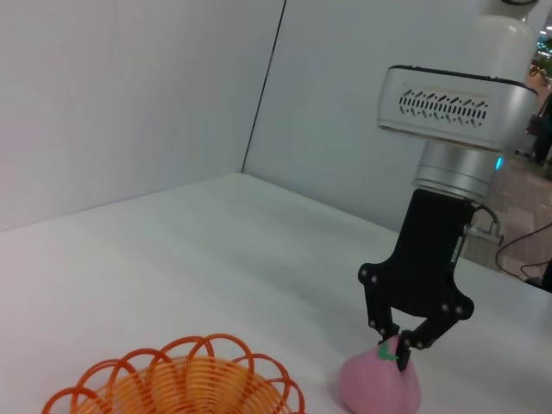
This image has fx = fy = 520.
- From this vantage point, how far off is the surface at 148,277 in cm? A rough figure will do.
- 50 centimetres
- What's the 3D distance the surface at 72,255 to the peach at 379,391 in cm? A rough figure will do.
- 31 centimetres
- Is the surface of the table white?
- Yes, it is white.
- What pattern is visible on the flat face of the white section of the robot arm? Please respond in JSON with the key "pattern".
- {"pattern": "rows of dark slots"}
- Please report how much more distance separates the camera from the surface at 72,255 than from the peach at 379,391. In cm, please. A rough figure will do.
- 13 centimetres
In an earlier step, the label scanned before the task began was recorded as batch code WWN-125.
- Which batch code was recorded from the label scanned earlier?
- WWN-125
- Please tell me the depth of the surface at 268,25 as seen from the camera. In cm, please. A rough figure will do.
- 79 centimetres
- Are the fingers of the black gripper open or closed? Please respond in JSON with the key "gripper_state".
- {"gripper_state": "closed"}
